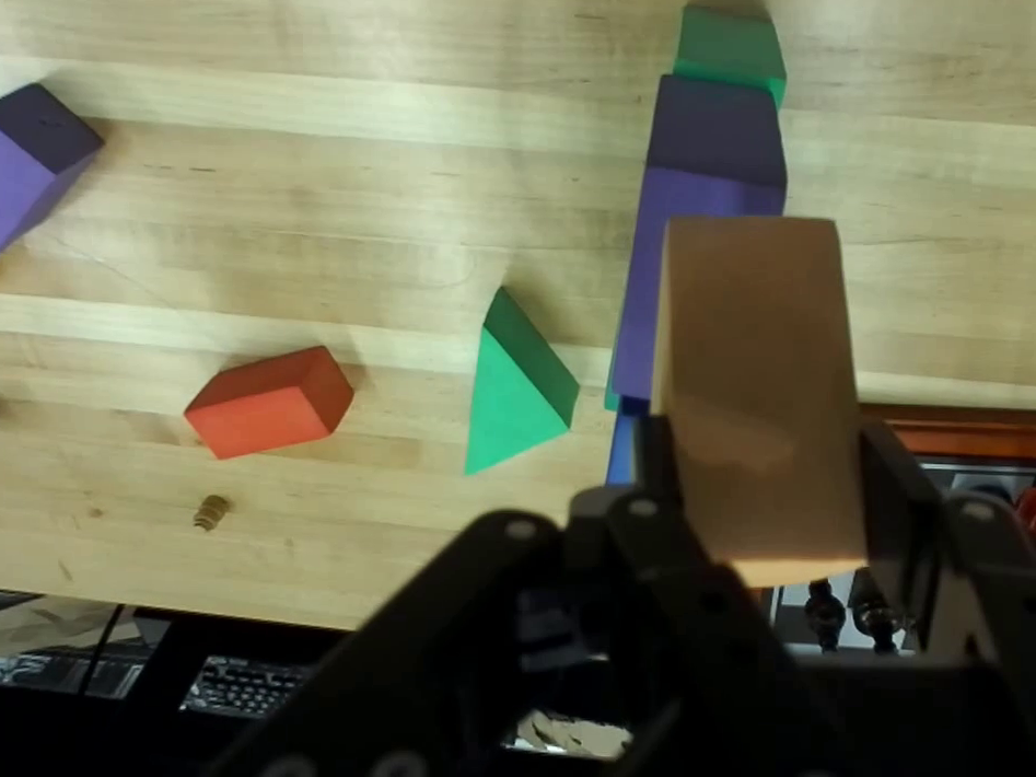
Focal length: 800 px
In the camera's view, which way would the red block seen at (270, 406) need to slide to line up with the green triangle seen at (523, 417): right or left?
Right.

Scanning the photo from the right edge inward, does the green triangle show up later than the red block seen at (270, 406)?
No.

